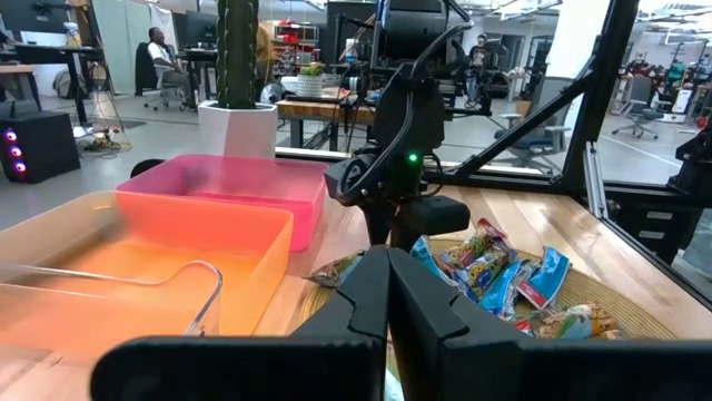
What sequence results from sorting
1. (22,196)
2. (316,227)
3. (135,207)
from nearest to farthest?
1. (135,207)
2. (316,227)
3. (22,196)

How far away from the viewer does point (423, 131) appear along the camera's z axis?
314mm

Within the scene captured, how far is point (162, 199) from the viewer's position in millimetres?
432

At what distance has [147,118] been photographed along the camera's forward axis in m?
4.354

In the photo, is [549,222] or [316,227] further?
[549,222]

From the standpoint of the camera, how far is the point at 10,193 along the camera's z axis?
262.9 centimetres

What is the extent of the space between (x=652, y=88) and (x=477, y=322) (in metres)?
5.055

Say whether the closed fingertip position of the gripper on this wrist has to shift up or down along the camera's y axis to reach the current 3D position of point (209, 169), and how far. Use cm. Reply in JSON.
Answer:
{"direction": "up", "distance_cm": 7.8}

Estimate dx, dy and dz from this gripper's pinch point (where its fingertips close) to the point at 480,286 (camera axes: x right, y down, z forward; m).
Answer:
(0.121, 0.070, 0.280)

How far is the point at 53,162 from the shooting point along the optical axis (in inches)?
119.71

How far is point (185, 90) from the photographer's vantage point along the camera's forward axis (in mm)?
4496

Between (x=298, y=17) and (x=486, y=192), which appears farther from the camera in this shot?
(x=298, y=17)

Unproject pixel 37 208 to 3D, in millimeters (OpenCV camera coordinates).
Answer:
(-2191, 31, 2425)

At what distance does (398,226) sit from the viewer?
1.238ft

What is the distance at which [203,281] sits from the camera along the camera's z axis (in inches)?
15.47

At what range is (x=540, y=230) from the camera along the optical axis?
575mm

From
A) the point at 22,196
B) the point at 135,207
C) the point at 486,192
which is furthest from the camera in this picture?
the point at 22,196

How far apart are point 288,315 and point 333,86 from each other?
189.5 cm

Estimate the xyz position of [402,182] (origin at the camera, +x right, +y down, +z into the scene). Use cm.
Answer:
(4.0, -2.1, 33.9)

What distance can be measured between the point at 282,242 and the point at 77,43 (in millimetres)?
4598

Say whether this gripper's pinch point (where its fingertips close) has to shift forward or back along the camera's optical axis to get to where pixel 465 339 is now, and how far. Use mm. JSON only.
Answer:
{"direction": "back", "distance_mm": 53}

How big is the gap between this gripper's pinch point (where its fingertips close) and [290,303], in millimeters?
281

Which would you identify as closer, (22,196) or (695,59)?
(22,196)

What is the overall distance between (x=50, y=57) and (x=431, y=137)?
4507 millimetres

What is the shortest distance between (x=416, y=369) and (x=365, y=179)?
26.7 centimetres

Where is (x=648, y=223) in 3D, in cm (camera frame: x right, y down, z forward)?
(56.8, 3.7, 70.0)

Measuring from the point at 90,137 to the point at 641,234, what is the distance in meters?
4.606
